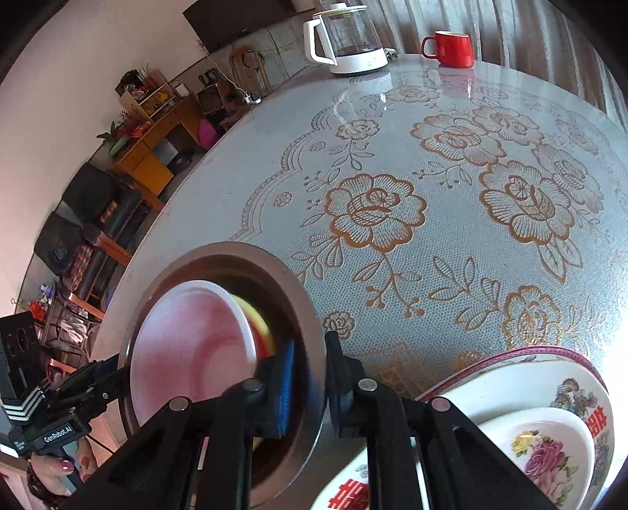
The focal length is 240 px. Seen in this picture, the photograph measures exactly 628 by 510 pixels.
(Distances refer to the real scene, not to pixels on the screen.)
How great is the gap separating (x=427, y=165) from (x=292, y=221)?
145 mm

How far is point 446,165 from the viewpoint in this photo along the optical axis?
0.191 m

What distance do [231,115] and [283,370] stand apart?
7.342ft

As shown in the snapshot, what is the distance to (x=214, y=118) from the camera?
6.628ft

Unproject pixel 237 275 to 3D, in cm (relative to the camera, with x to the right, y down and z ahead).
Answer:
(-4.6, 0.1, 15.1)

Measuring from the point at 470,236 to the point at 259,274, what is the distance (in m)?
0.155

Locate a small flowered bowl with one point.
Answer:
(550, 443)

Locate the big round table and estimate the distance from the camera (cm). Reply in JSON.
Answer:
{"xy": [471, 235], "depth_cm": 15.3}

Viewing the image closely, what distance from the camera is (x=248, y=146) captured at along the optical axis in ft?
1.098

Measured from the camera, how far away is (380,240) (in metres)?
0.179

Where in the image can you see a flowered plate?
(510, 385)

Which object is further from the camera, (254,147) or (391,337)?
(254,147)

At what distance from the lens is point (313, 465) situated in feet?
0.387

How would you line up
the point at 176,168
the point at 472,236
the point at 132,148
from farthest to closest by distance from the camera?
the point at 176,168 > the point at 132,148 > the point at 472,236

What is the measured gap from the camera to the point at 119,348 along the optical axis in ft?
0.768

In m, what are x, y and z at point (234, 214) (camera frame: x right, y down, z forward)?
(-0.083, -0.066, 0.257)

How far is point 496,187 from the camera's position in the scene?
0.160m

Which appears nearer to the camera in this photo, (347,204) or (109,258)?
(347,204)

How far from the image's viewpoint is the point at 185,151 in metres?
2.476

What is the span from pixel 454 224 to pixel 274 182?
194 millimetres
